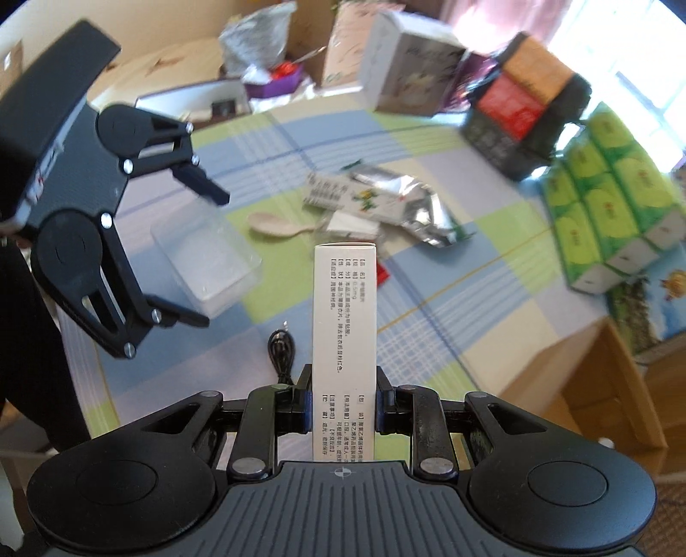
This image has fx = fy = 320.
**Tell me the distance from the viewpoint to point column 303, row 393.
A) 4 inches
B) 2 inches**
A)

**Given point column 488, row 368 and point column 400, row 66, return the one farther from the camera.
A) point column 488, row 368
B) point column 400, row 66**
B)

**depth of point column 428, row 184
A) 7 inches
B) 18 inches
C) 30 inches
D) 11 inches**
B)

